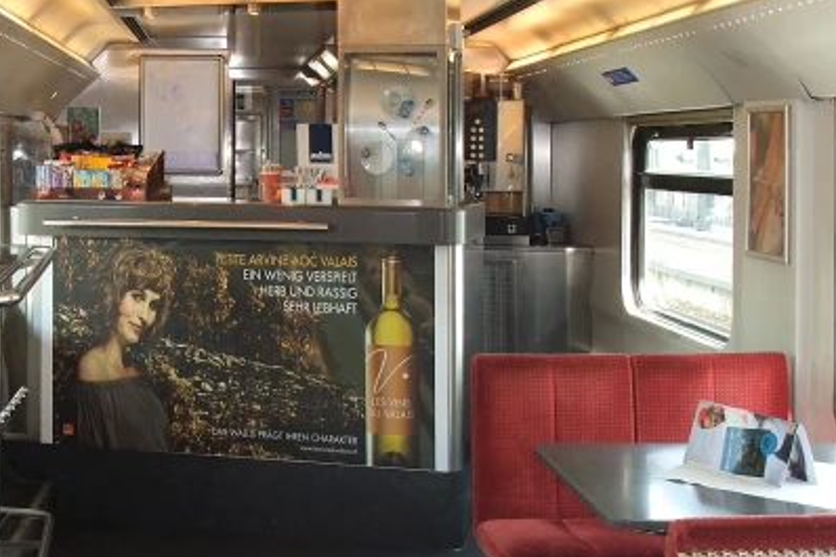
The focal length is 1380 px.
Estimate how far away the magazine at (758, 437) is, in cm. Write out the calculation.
Endpoints: (690, 430), (813, 461)
Real span ~ 30.4 cm
Apparent span = sqrt((813 - 690)**2 + (461 - 430)**2) = 127 px
Depth = focal length * real span / apparent span = 1380 * 30.4 / 127 = 330.3 cm
